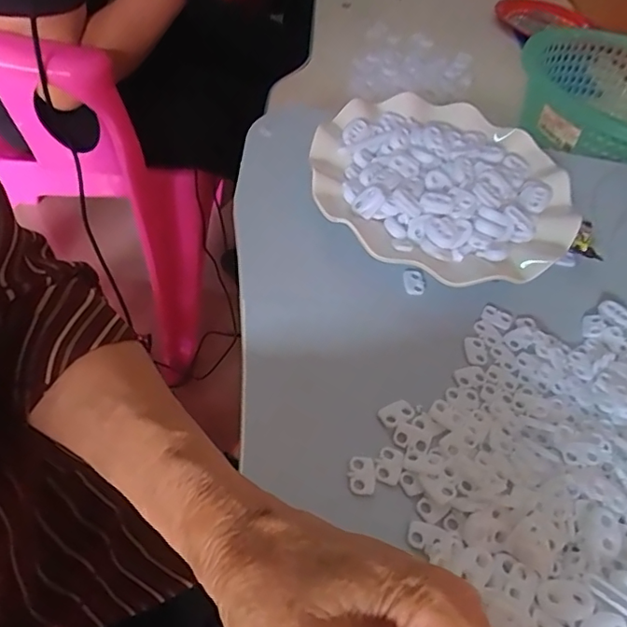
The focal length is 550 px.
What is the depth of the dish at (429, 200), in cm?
38.1
